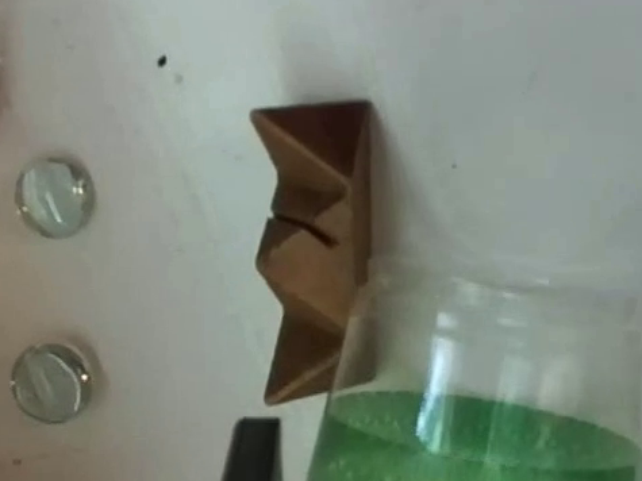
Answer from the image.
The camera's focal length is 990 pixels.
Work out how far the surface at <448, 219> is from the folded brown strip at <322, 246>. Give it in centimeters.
2.9 cm
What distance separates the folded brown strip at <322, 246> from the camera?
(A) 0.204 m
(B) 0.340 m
A
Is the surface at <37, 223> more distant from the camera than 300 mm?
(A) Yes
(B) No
B
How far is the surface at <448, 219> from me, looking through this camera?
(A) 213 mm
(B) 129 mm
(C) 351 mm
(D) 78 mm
A
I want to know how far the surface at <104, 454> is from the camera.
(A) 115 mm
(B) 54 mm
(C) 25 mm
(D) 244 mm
D
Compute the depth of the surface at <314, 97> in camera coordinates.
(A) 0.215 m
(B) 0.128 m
A
